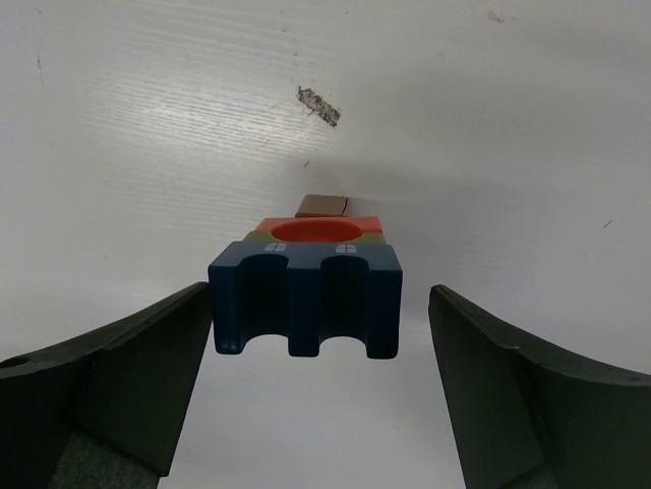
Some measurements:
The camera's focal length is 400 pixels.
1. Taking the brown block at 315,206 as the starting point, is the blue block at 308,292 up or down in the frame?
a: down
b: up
a: down
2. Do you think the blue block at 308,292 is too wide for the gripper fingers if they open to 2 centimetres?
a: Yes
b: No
a: Yes
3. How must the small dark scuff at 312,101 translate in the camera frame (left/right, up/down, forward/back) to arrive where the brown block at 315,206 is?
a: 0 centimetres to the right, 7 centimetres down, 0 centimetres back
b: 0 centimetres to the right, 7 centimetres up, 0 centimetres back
a: 0 centimetres to the right, 7 centimetres down, 0 centimetres back
